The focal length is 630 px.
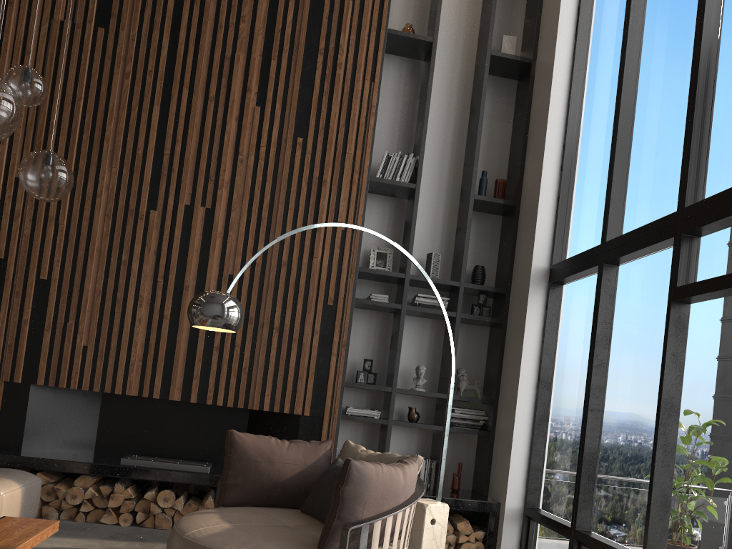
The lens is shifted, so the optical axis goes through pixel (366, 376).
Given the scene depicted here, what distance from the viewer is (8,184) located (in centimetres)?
493

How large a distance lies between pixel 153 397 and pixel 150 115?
231 cm

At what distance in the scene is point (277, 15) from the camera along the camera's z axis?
17.4 feet

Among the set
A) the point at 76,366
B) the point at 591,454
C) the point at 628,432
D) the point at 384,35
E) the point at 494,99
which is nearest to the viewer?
the point at 628,432

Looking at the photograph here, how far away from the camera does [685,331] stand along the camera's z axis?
3649 millimetres

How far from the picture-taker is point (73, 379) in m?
4.96

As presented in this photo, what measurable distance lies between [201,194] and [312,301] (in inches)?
49.7

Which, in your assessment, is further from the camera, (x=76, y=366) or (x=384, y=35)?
(x=384, y=35)

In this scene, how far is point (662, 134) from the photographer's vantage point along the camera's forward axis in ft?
13.5

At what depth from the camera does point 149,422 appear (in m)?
5.51

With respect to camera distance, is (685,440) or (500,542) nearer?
(500,542)

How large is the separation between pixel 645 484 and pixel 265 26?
4659 mm

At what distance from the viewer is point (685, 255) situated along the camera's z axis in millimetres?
3618

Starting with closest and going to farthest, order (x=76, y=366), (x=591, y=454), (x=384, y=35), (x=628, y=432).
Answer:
(x=628, y=432) < (x=591, y=454) < (x=76, y=366) < (x=384, y=35)

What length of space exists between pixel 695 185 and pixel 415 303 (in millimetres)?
2576

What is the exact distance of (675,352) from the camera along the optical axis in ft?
11.9

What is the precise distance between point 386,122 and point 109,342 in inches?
127

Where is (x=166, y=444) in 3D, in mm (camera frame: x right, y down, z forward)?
(-1759, 600, 5528)

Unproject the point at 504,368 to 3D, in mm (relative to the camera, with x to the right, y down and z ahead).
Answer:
(1250, -71, 5656)

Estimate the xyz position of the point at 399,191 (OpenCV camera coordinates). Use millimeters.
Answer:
(306, -1698, 5759)

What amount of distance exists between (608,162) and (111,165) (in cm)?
392

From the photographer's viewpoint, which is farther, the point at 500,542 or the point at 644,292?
the point at 500,542

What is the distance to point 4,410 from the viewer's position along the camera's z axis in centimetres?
493
